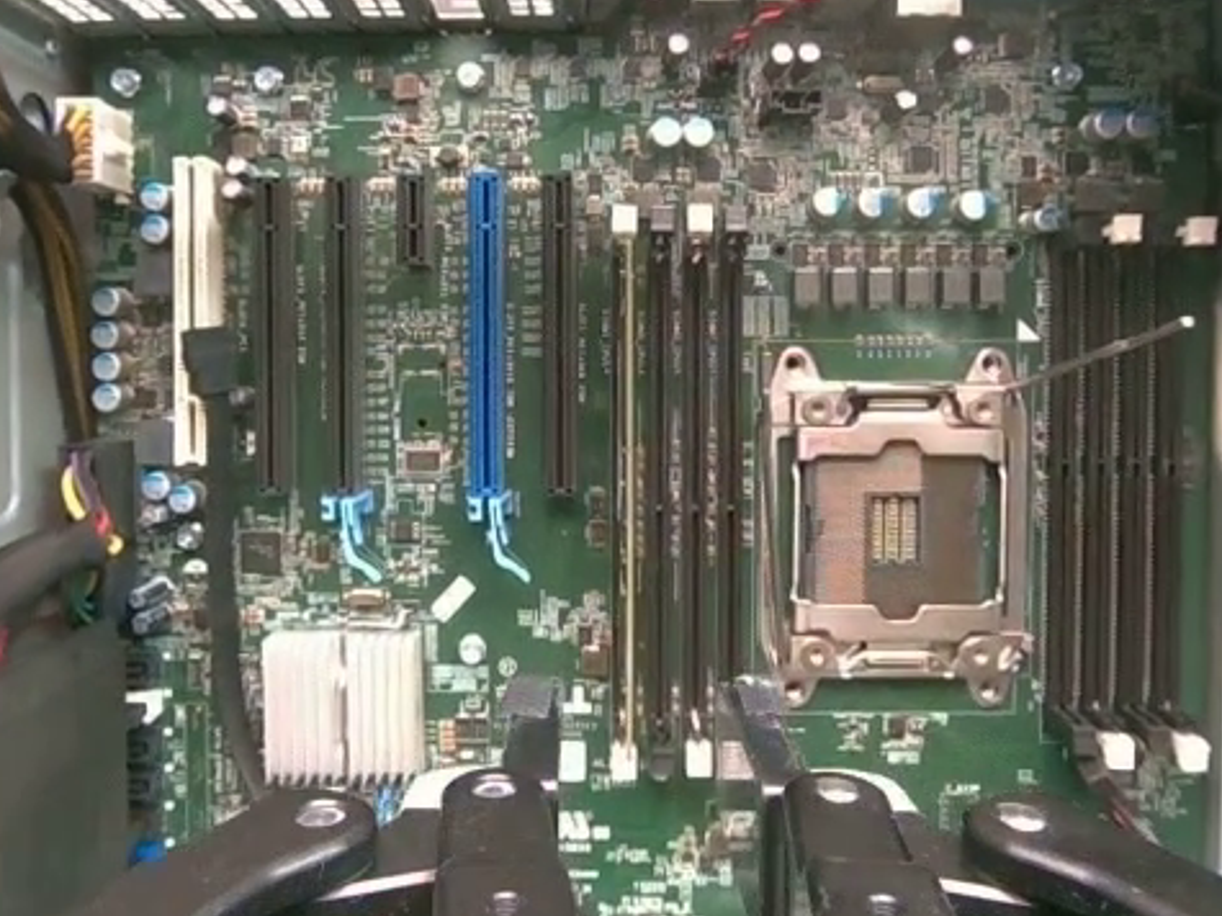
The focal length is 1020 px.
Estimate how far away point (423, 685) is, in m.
0.293
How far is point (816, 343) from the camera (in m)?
0.290
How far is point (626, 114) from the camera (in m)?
0.291
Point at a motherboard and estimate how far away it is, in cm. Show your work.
Pixel: (649, 333)
Endpoints: (144, 511), (1203, 467)
Apparent size = √((1203 − 144)² + (511 − 467)²) = 1060 px
Actual size ≈ 30.3 cm
Depth = focal length × actual size ÷ apparent size = 1020 × 30.3 ÷ 1060 = 29.2 cm
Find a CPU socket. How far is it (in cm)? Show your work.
Pixel: (896, 497)
Endpoints: (895, 384), (895, 677)
Apparent size = 677 − 384 = 293 px
Actual size ≈ 8.3 cm
Depth = focal length × actual size ÷ apparent size = 1020 × 8.3 ÷ 293 = 28.9 cm
